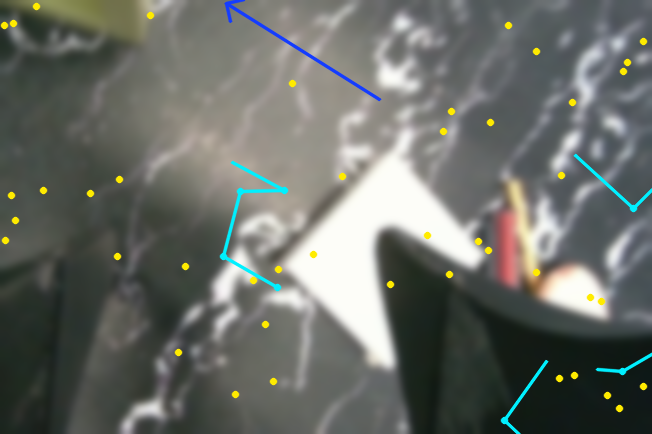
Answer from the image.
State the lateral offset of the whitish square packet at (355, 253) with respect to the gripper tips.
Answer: Right: 2 inches.
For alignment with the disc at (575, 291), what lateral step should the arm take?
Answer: Right: 7 inches.
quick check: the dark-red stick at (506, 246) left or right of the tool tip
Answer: Right.
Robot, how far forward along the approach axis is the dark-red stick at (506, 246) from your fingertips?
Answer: Roughly 2 inches.
